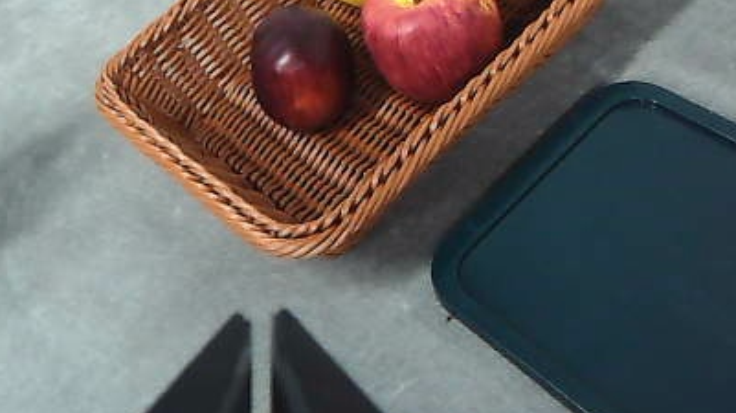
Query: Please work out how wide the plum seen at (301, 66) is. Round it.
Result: 5 centimeters
